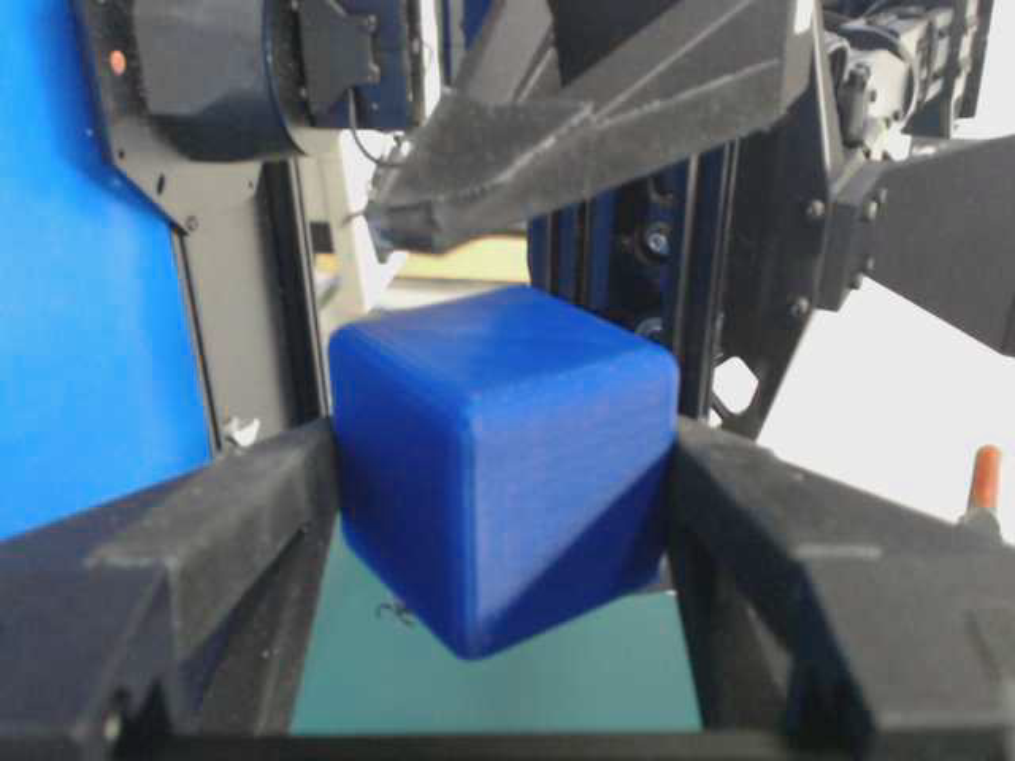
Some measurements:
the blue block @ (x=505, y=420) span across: 1.9 in
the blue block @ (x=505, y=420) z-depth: 4.9 in
